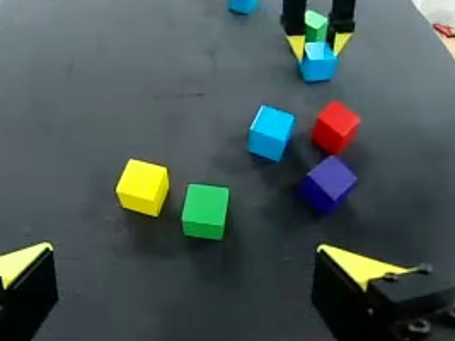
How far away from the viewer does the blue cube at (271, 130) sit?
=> 11.3 in
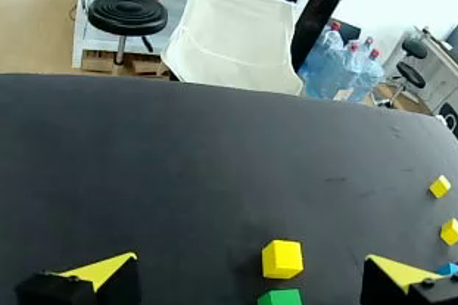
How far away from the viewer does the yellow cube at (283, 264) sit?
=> 11.0 in
